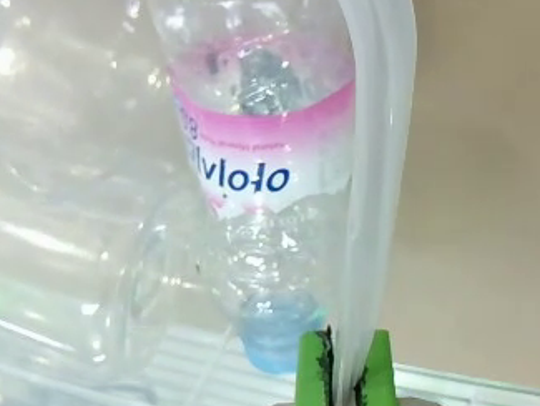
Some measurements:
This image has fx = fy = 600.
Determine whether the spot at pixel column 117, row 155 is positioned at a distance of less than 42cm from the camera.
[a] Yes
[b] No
a
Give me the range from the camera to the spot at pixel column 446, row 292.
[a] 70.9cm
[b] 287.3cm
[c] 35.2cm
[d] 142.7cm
c
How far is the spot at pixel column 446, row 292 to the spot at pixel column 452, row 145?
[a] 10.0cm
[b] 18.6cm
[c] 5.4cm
a
